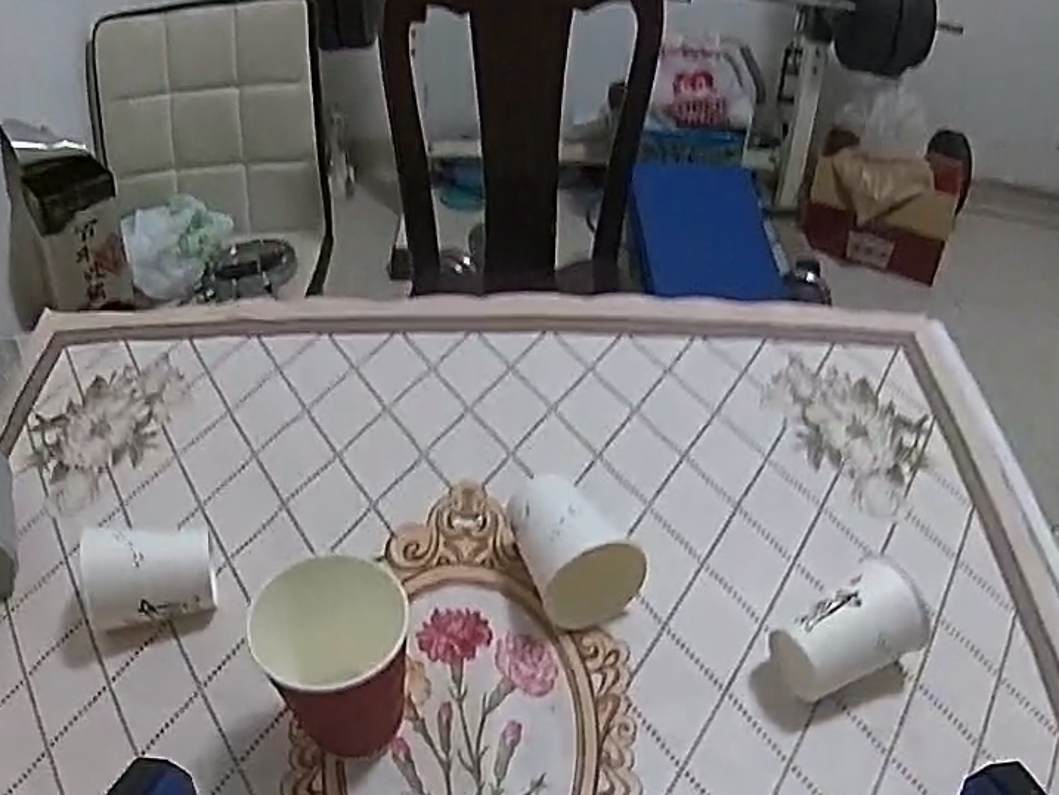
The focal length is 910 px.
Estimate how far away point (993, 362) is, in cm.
207.1
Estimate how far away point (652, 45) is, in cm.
125.9
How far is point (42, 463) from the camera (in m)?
0.681
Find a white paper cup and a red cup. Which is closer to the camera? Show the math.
White paper cup: pixel (585, 566), depth ≈ 56.9 cm
Red cup: pixel (331, 621), depth ≈ 49.1 cm
Depths: 49.1 < 56.9
Closer: red cup
